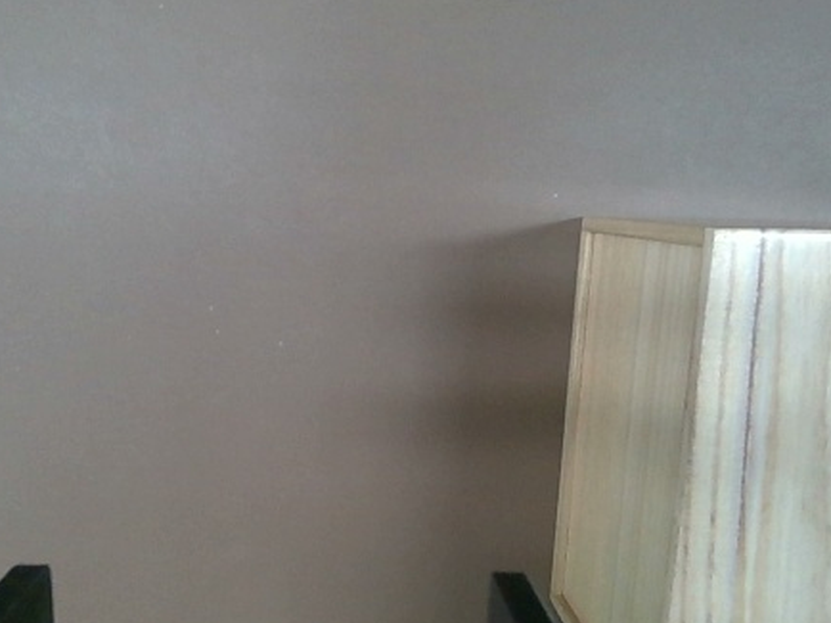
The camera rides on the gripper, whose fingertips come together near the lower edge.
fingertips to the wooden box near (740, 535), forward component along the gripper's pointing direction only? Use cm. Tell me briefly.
27.1 cm forward.
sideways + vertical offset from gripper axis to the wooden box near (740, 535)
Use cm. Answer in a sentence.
The gripper should go 26.2 cm to the right and 8.2 cm down.
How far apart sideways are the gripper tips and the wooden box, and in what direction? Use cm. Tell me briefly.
Approximately 26.2 cm to the right.
